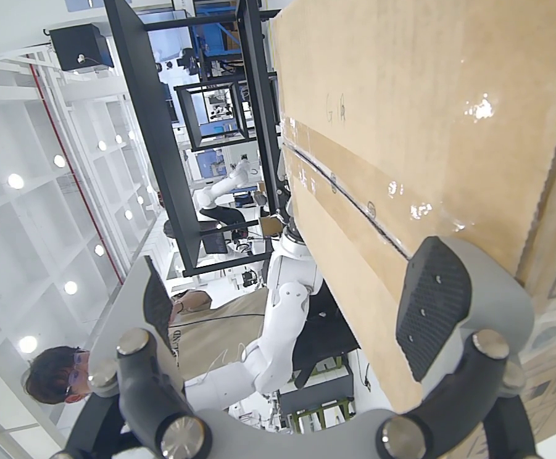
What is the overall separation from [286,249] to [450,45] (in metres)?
0.464

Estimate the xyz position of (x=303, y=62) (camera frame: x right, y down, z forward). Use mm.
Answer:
(17, -117, 205)

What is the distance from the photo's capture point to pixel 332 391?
2347 millimetres

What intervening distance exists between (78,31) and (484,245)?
417.9 centimetres

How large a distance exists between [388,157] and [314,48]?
0.101 meters

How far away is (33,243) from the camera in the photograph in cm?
343.2

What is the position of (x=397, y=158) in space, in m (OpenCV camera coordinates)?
(0.047, -0.027, 0.115)

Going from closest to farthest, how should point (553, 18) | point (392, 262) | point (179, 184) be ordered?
point (553, 18) < point (392, 262) < point (179, 184)

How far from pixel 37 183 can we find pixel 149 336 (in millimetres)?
4569

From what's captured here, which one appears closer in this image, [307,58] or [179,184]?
[307,58]

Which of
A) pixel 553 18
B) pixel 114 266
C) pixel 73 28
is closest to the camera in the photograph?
pixel 553 18

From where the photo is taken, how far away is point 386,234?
0.141 m

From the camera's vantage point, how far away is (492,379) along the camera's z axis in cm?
6.0

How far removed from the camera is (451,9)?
0.234ft

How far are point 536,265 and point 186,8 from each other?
13.969ft

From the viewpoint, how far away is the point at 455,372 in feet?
0.209

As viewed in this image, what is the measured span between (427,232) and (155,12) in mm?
4286

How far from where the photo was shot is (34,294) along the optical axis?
328.0cm

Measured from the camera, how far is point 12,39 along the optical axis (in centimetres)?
298.6

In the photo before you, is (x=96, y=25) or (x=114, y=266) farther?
(x=114, y=266)

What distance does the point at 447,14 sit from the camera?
0.239ft

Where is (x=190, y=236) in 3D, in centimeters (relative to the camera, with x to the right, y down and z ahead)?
(-28.8, 3.5, 100.0)

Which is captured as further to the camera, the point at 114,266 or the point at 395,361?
the point at 114,266
